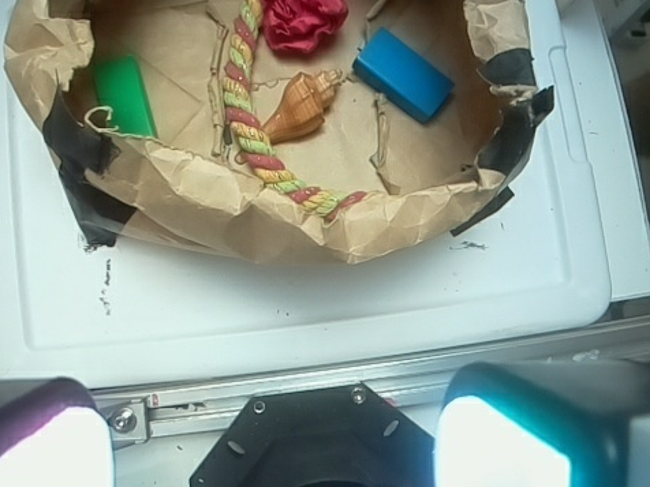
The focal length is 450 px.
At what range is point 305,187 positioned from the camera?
11.45 inches

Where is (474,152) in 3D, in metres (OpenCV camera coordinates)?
(0.098, -0.060, 0.306)

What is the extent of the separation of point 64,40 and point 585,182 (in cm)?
33.1

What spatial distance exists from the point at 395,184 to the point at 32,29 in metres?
0.22

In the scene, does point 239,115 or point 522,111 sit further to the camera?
point 239,115

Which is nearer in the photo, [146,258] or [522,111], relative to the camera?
[522,111]

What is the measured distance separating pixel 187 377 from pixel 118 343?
0.168 feet

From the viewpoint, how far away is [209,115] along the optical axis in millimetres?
293

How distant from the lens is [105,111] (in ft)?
0.87

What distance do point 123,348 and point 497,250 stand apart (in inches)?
10.03

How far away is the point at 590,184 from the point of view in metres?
0.32

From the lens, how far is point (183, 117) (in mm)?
291

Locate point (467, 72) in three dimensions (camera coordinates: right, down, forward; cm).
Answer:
(9.4, -11.2, 30.6)

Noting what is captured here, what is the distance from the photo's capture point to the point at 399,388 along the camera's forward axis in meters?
0.30

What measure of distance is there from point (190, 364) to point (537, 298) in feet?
0.76

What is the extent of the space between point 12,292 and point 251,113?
0.652 ft

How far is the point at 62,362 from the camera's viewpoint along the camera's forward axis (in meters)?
0.27

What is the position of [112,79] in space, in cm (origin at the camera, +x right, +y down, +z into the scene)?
(-13.8, -10.8, 27.7)

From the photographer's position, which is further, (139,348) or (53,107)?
(139,348)

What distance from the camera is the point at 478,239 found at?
0.31 meters

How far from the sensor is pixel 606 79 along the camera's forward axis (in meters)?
0.34
